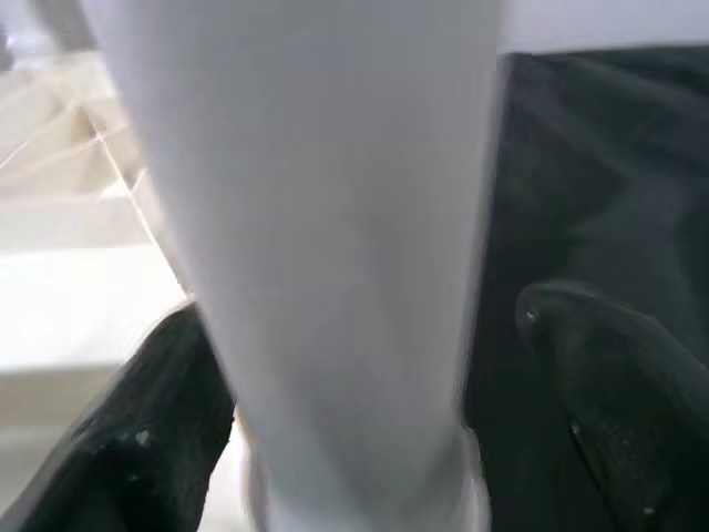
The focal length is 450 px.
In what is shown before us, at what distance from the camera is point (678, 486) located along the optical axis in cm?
5.7

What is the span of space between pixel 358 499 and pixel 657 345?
0.163 ft

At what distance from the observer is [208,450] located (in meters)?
0.06

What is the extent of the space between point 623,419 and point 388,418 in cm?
3.4

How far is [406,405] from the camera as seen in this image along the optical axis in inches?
2.53

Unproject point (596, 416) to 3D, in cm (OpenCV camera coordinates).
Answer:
(3.8, 2.4, 6.9)

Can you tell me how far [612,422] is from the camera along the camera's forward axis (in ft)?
0.22

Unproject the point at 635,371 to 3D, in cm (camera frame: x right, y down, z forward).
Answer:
(4.0, 1.6, 6.3)

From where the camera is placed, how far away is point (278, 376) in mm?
61

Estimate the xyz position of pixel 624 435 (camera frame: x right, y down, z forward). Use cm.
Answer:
(3.9, 2.5, 6.4)

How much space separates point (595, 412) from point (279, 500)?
2.05 inches

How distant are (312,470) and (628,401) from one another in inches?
1.84

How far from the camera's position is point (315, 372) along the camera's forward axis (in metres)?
0.06

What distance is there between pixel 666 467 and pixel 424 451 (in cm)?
3.2

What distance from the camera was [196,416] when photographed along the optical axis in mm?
63

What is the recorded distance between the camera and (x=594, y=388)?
69 mm

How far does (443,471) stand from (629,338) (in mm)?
36

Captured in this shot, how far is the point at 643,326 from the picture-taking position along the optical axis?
69 millimetres
